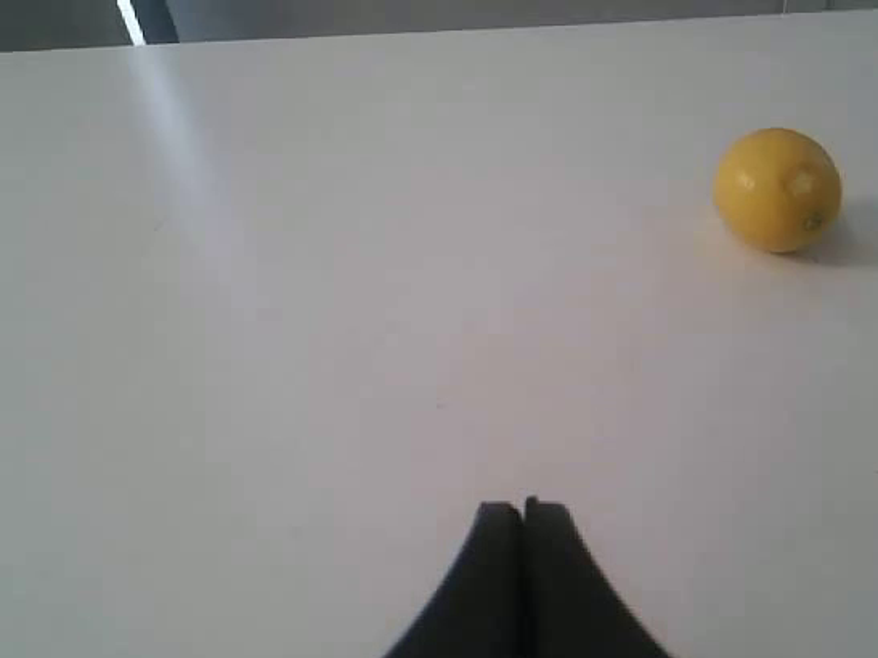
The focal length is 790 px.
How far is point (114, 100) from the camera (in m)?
0.64
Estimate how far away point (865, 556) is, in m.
0.28
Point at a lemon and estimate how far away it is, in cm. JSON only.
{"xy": [779, 183], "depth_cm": 37.7}
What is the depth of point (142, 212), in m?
0.49
